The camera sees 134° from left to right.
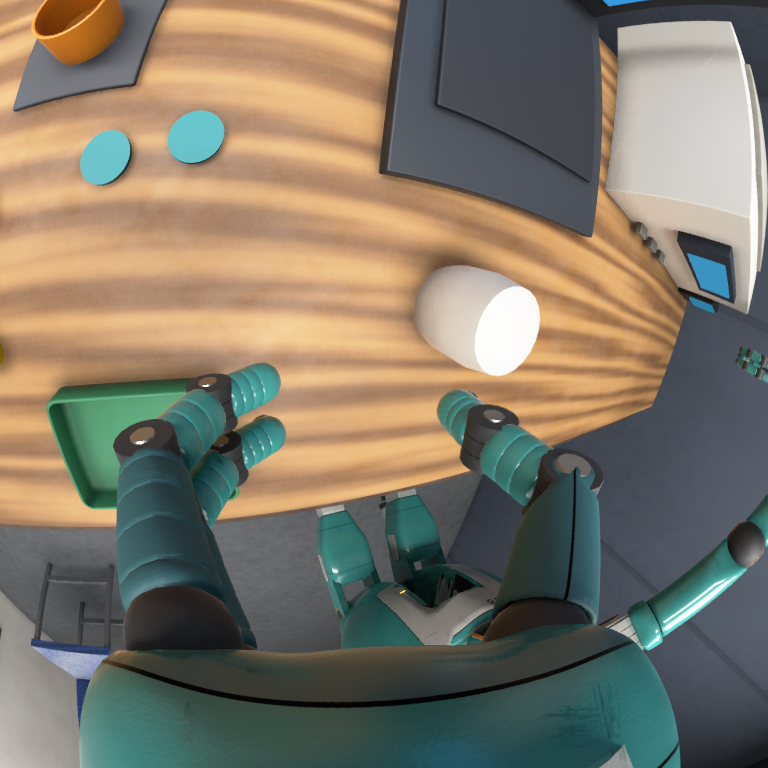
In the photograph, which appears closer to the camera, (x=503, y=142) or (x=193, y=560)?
(x=193, y=560)

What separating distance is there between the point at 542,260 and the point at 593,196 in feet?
0.37

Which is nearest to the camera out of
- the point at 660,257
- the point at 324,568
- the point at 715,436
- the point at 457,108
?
the point at 457,108

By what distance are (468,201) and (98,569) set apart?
6.427ft

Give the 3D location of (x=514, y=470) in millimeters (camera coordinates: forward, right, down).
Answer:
(89, 38, 25)

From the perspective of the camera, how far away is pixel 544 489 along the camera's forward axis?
7.8 cm

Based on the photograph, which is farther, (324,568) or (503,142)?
(324,568)

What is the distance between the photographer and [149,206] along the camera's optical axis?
0.14m

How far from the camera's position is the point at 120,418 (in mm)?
186

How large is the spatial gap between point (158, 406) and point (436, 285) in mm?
223

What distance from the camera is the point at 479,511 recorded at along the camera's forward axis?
1901mm

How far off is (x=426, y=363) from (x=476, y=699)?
0.909ft

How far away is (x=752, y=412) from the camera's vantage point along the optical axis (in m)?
0.58

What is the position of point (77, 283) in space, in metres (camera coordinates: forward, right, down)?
(0.139, -0.198, -0.065)

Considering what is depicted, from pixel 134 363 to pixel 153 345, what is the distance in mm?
20

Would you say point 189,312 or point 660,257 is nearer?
point 189,312

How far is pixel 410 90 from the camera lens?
0.16 meters

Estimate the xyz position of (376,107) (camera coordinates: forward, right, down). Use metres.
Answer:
(0.174, -0.005, -0.195)

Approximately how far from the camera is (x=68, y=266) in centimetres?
13.1

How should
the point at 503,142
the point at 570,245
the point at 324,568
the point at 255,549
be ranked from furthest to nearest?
the point at 255,549 → the point at 324,568 → the point at 570,245 → the point at 503,142

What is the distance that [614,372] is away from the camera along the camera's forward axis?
0.50 metres

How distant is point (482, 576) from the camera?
0.53 meters

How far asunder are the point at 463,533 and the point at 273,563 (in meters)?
1.26
